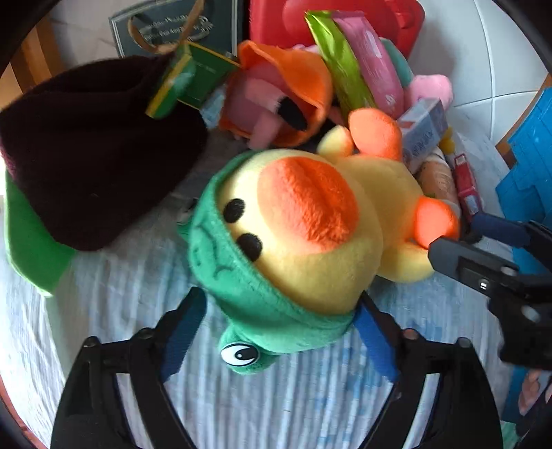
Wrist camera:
estimated depth of the point at column 299, row 164 (metres) = 0.08
depth at the striped cloth seen at column 276, row 408 (metres) = 0.12
depth to the point at column 388, row 388 (metres) = 0.13
the point at column 289, row 307 z-depth (metres) = 0.08
farther of the point at column 389, row 255 and the point at column 165, row 153 = point at column 165, row 153
depth of the point at column 110, row 220 (metres) = 0.14
